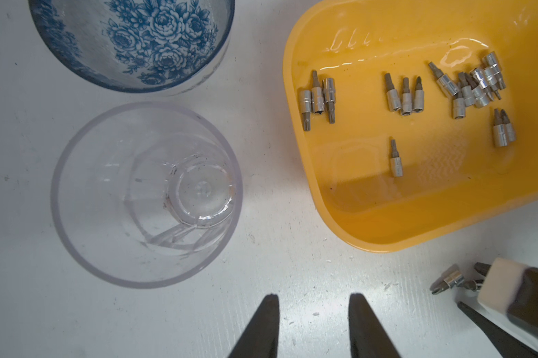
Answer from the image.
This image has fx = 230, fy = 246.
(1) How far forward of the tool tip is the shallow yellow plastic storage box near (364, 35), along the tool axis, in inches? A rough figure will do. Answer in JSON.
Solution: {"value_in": 7}
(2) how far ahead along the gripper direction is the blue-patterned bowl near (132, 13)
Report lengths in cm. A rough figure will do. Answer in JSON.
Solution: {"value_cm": 15}
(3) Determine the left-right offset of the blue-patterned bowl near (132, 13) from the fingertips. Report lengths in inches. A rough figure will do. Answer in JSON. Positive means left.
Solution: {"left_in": 5}
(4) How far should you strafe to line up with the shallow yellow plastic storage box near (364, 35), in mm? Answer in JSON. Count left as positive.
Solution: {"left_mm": -62}
